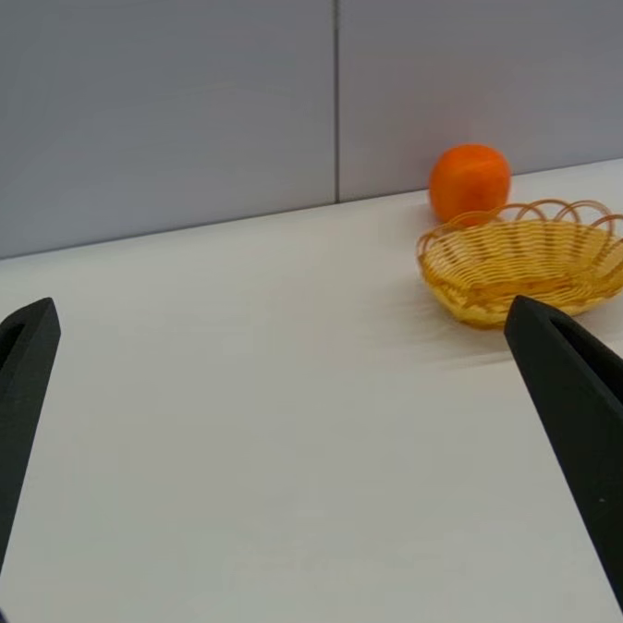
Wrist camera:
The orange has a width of 7.3 centimeters.
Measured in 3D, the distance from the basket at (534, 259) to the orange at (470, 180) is 9.2 centimeters.
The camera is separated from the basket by 51.6 centimeters.
